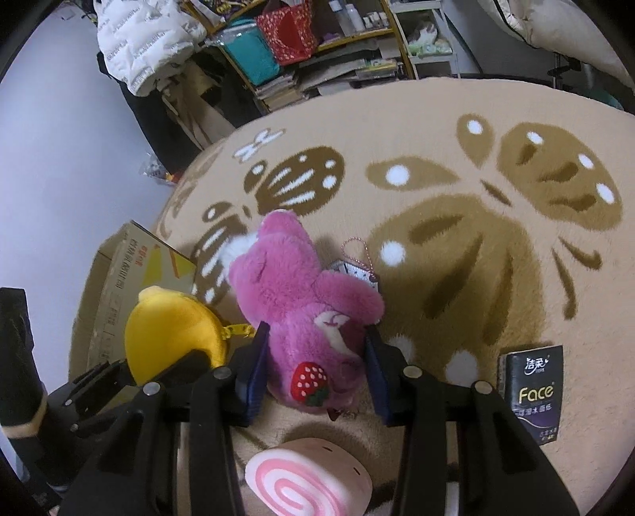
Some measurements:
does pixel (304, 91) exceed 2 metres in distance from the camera nope
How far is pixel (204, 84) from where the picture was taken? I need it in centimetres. 81.7 centimetres
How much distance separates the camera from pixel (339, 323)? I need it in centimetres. 10.3 centimetres
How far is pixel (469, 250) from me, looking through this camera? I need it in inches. 6.4 inches
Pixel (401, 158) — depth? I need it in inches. 9.0 inches
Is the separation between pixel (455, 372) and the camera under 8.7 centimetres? nope
